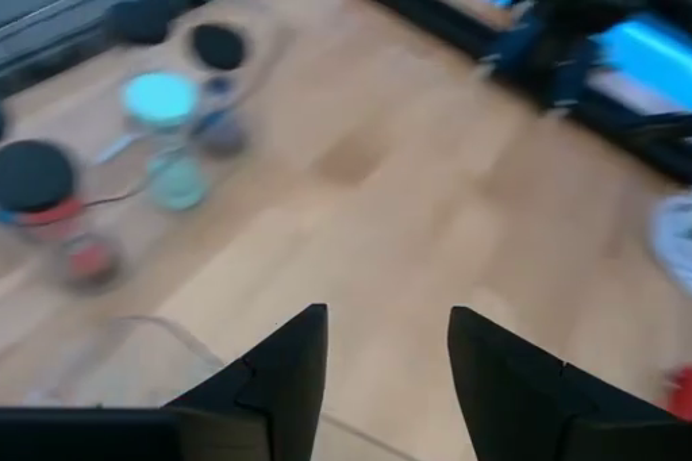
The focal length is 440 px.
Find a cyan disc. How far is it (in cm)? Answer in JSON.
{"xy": [162, 99], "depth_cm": 28.5}
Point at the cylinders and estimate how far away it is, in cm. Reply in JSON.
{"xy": [34, 183], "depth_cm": 22.9}
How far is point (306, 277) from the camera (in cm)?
35.3
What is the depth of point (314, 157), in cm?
42.4
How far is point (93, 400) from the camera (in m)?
0.274
